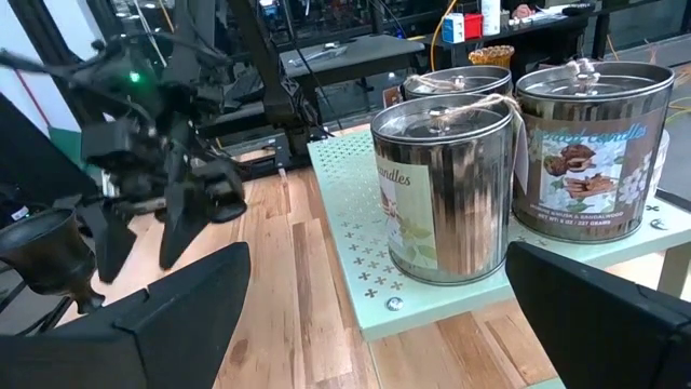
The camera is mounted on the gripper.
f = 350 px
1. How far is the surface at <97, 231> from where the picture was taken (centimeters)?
33.4 centimeters
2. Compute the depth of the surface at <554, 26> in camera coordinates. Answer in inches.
104.2 inches
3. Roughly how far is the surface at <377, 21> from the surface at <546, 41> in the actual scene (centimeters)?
215.5 centimeters
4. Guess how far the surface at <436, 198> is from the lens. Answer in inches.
6.9 inches
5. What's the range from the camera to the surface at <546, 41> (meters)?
2.927 meters
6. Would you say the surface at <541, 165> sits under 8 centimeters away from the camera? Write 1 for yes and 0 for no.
0
